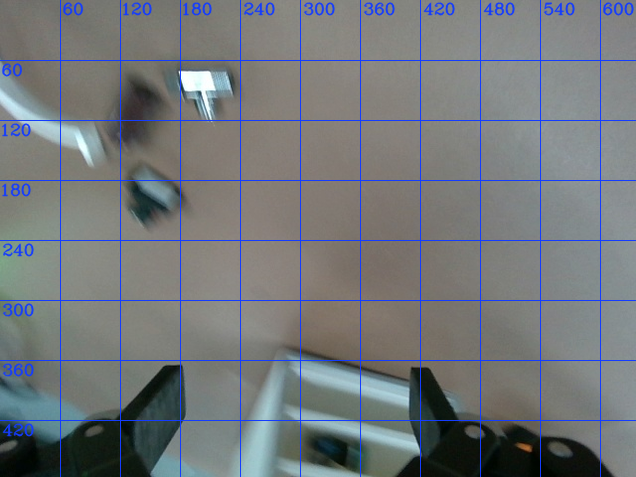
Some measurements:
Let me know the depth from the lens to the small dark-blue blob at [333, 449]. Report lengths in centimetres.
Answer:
51.5 cm
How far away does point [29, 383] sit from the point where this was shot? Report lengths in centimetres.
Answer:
66.5 cm
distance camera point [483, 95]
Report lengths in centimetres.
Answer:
34.2 cm
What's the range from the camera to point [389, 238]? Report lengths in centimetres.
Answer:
43.7 cm
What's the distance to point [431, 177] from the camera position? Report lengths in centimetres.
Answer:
39.1 cm
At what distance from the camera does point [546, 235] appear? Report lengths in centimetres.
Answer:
41.9 cm
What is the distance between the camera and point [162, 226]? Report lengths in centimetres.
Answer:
45.2 cm
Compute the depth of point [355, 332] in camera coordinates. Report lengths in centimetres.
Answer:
53.1 cm
